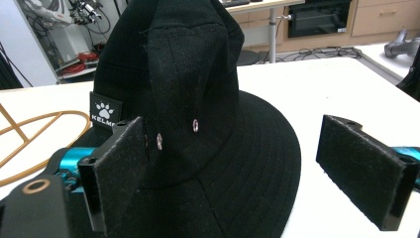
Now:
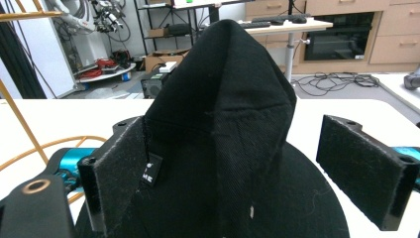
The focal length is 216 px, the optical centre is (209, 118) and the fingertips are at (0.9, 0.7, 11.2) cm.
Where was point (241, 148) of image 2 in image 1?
[170, 56]
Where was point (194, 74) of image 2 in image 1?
[134, 13]
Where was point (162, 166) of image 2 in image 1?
[123, 110]
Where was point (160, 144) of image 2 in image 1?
[119, 89]
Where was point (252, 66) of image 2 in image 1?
out of view
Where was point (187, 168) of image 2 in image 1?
[145, 107]
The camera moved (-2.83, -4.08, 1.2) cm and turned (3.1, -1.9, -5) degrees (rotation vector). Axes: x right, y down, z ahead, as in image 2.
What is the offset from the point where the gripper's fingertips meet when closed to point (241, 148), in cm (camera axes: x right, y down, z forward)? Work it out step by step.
Match in image 1: (170, 56)
Lens distortion: small
Corrected for the turn = (170, 56) rotated by (-3.1, 1.9, 5) degrees = (183, 66)
Disparity in y = 66 - 148 = -82 px
Pixels from centre = 66 - 118 = -52 px
Depth = (focal length * move down - pixels from centre * move ahead) / disparity = (216 * (-4.08) - (-52) * 1.2) / (-82) = (-881.28 - (-62.4)) / (-82) = -818.88 / (-82) = 10.0 cm
Right of the camera = (x - centre x) * depth / focal length = (241 - 209) * 10.0 / 216 = 1.5 cm
Down from the camera = (y - centre y) * depth / focal length = (148 - 118) * 10.0 / 216 = 1.4 cm
Offset = (right, down, depth) - fingertips = (1.5, 1.4, 10.0) - (0.9, 0.7, 11.2) = (0.6, 0.7, -1.2) cm
Is that point where the fingertips would close? yes
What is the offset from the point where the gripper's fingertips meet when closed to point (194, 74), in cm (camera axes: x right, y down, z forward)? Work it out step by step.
Match in image 1: (134, 13)
Lens distortion: small
Corrected for the turn = (134, 13) rotated by (-3.1, 1.9, 5) degrees = (152, 22)
Disparity in y = 22 - 74 = -52 px
Pixels from centre = 22 - 118 = -96 px
Depth = (focal length * move down - pixels from centre * move ahead) / disparity = (216 * (-4.08) - (-96) * 1.2) / (-52) = (-881.28 - (-115.2)) / (-52) = -766.08 / (-52) = 14.7 cm
Right of the camera = (x - centre x) * depth / focal length = (194 - 209) * 14.7 / 216 = -1.0 cm
Down from the camera = (y - centre y) * depth / focal length = (74 - 118) * 14.7 / 216 = -3.0 cm
Offset = (right, down, depth) - fingertips = (-1.0, -3.0, 14.7) - (0.9, 0.7, 11.2) = (-1.9, -3.7, 3.5) cm
Is that point where the fingertips would close? no
